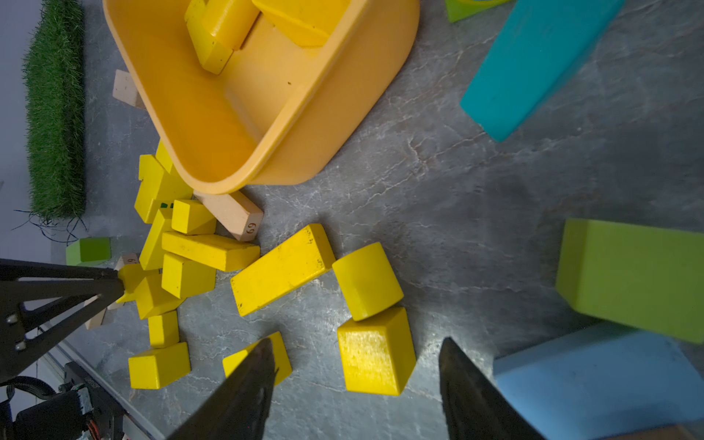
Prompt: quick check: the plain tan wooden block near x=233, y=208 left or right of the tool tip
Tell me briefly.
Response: Left, judging by the image.

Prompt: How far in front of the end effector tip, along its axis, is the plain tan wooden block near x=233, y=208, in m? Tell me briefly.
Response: 0.112m more.

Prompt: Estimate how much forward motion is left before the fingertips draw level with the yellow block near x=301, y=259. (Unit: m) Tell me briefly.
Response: The yellow block near x=301, y=259: 0.068m.

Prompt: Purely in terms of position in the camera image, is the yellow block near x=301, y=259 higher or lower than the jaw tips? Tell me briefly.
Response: The yellow block near x=301, y=259 is higher in the camera image.

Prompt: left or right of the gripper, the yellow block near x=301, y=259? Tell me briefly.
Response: Going by the photo, left.

